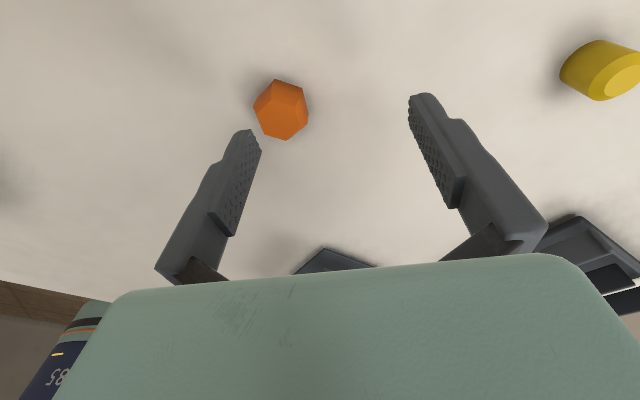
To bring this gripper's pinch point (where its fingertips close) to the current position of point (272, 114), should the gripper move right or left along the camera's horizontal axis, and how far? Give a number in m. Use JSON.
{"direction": "left", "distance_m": 0.034}

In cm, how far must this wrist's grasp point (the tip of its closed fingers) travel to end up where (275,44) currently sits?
6.1

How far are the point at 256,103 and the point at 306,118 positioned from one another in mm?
32

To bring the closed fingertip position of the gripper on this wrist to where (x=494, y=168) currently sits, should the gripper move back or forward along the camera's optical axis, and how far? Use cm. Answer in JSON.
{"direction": "back", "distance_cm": 5.7}

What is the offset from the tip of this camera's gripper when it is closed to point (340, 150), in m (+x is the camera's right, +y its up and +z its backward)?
(0.011, 0.000, -0.063)

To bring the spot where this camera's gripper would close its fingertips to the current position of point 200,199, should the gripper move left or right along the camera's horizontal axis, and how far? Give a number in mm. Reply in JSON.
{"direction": "left", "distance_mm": 51}

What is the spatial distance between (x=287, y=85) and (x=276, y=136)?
32 mm

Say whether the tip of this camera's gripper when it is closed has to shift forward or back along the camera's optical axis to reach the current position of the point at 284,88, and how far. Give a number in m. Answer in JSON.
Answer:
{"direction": "forward", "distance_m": 0.021}

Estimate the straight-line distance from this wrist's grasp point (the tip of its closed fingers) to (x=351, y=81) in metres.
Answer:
0.047

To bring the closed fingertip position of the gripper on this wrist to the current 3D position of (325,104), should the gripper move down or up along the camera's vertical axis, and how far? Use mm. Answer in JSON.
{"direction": "up", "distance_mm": 26}

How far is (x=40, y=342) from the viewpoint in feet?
9.266

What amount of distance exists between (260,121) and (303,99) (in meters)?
0.031

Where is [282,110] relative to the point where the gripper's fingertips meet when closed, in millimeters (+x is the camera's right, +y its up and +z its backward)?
(-27, 15, -18)

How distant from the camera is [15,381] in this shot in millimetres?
2581

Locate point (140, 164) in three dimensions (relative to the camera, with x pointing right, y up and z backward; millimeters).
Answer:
(-153, 30, -208)

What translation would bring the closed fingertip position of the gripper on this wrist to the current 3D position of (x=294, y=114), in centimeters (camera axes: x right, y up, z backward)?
(-2.0, 1.3, -2.0)

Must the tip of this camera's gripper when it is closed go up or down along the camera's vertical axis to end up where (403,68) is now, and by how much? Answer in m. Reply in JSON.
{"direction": "up", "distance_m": 0.041}

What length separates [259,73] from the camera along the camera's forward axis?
0.153 metres

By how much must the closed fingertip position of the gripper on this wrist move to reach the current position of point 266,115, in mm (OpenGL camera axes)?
(-37, 13, -21)

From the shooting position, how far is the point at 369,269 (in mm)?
44
